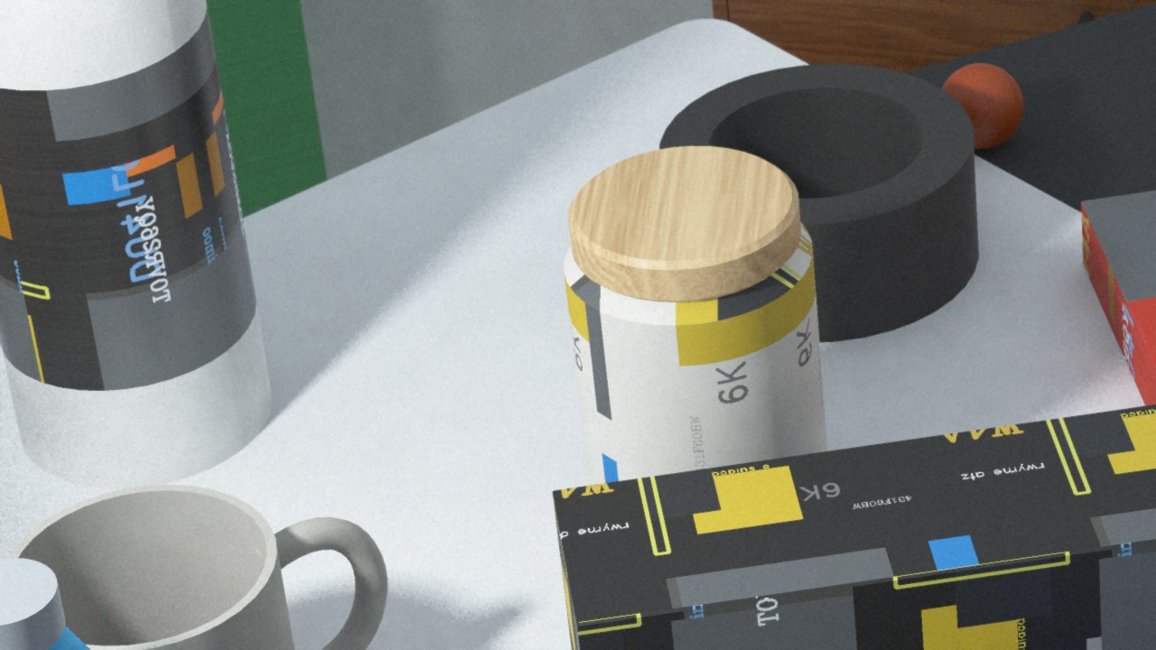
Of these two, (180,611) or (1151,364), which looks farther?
(1151,364)

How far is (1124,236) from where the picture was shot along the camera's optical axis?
52.77 inches

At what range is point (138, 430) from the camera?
1307mm

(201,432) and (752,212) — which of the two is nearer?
(752,212)

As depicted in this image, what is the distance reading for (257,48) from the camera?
2478 millimetres

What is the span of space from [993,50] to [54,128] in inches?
16.80

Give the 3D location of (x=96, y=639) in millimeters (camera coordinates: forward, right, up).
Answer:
(1191, -147, -96)

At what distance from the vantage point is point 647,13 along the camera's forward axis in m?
3.034

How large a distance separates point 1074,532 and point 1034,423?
0.185ft

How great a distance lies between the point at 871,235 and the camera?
1332mm

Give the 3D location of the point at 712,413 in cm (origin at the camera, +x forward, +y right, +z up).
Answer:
(120.6, 4.1, -2.7)

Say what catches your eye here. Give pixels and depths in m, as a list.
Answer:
- ball (987, 102): 1.431 m

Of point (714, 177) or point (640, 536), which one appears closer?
point (640, 536)

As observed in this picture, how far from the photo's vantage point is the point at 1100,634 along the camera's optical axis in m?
1.138

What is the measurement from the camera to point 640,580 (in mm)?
1129

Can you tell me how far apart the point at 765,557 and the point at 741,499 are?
0.099ft

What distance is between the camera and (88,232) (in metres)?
1.264

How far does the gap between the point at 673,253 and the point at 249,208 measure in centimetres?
137.0
